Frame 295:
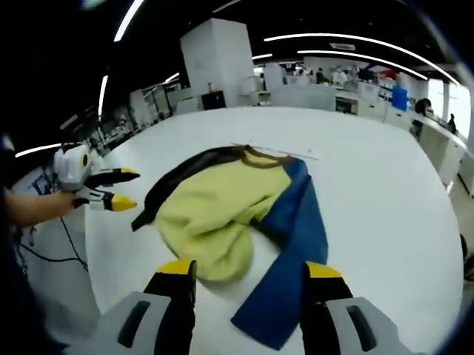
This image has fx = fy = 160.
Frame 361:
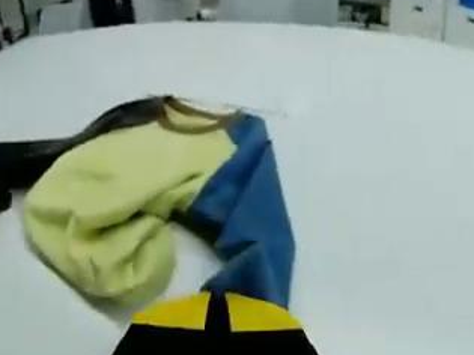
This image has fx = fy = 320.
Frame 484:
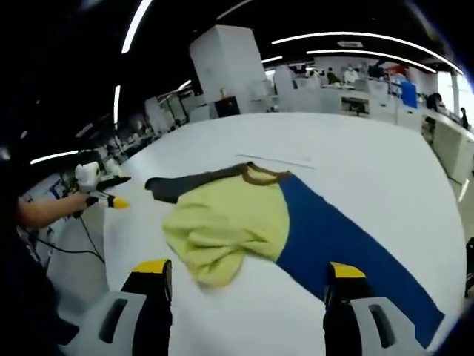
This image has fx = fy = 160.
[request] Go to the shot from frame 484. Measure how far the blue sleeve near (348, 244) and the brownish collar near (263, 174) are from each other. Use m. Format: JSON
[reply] {"value_m": 0.264}
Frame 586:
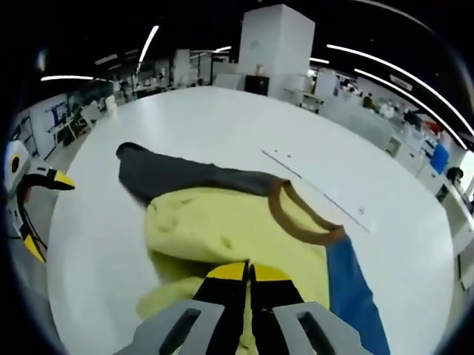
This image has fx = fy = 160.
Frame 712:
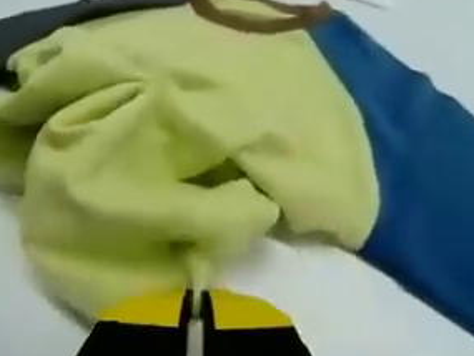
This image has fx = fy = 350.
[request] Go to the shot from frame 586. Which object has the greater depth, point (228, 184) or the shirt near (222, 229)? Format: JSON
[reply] {"value": "point (228, 184)"}
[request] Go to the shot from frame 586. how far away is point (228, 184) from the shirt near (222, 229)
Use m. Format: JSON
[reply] {"value_m": 0.089}
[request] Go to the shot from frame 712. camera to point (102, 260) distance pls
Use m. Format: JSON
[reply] {"value_m": 0.134}
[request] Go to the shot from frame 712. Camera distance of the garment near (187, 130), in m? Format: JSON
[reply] {"value_m": 0.147}
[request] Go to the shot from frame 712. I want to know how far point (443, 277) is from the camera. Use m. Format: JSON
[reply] {"value_m": 0.154}
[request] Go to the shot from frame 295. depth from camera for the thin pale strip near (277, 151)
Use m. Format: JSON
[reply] {"value_m": 0.415}
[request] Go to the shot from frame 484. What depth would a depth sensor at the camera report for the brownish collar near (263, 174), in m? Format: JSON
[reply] {"value_m": 0.396}
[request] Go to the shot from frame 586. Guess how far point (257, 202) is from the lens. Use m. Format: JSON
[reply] {"value_m": 0.233}
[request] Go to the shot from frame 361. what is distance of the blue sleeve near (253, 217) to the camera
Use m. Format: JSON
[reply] {"value_m": 0.275}
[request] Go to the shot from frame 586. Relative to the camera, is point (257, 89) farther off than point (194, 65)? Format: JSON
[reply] {"value": false}
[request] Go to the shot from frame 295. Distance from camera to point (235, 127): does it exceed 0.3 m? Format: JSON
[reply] {"value": true}
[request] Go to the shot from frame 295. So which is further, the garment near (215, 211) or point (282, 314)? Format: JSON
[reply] {"value": "garment near (215, 211)"}
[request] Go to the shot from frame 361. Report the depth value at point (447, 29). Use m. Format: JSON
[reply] {"value_m": 1.613}
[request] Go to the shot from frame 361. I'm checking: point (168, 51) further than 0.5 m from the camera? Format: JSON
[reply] {"value": true}
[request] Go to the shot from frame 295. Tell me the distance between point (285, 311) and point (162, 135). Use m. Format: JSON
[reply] {"value_m": 1.057}
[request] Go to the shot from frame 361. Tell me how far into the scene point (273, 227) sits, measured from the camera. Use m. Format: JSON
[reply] {"value_m": 0.272}
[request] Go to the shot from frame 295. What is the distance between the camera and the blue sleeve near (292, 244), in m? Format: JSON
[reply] {"value_m": 0.164}
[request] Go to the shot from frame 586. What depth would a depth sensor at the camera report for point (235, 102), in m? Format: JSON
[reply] {"value_m": 0.745}
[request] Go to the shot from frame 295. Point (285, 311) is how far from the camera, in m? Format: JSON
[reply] {"value_m": 0.120}
